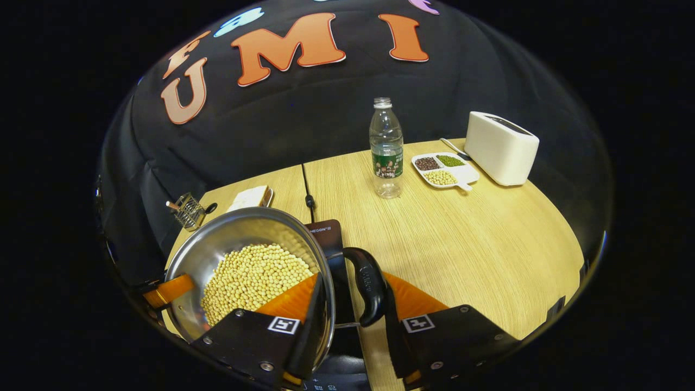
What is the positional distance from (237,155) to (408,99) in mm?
681

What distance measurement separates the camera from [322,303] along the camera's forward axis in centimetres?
9.8

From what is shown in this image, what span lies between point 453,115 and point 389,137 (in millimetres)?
542

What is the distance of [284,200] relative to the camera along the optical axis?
1.364 feet

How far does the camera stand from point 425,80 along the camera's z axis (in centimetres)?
45.3

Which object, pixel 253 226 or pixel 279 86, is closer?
pixel 253 226

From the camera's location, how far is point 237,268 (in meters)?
0.197

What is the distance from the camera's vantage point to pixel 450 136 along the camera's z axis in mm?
617

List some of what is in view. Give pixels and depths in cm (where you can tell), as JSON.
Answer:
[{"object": "pot", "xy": [218, 244], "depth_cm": 20.5}, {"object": "cooktop", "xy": [327, 233], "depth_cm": 25.0}, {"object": "white toaster", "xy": [501, 148]}, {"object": "water bottle", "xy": [386, 149]}, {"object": "wooden table", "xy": [461, 239], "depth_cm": 24.5}, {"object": "black cable", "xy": [308, 195]}]

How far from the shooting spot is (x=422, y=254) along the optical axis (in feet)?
0.796

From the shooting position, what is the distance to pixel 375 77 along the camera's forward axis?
0.448 metres

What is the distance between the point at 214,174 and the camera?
572mm

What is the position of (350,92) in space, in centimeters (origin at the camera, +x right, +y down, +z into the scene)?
(0.7, -40.8, 47.8)

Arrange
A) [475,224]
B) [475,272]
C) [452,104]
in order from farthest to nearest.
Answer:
[452,104]
[475,224]
[475,272]

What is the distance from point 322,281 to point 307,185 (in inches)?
14.42

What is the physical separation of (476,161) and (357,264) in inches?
18.64

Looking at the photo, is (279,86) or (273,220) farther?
(279,86)

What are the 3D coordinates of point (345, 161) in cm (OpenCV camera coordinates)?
(-1.0, -13.5, 53.2)
